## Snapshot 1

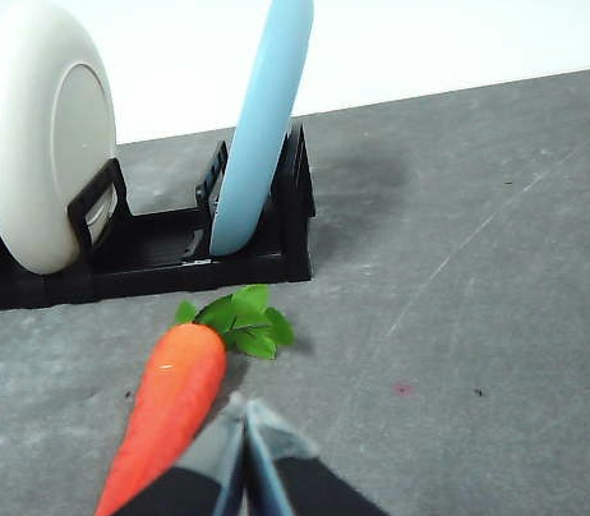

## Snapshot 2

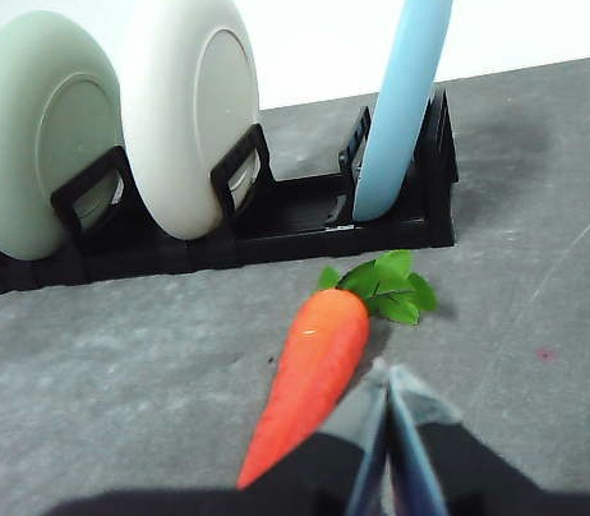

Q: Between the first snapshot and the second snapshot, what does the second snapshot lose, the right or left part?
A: right
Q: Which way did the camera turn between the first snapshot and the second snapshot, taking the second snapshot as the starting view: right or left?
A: right
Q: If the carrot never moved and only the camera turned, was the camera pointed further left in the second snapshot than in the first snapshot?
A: yes
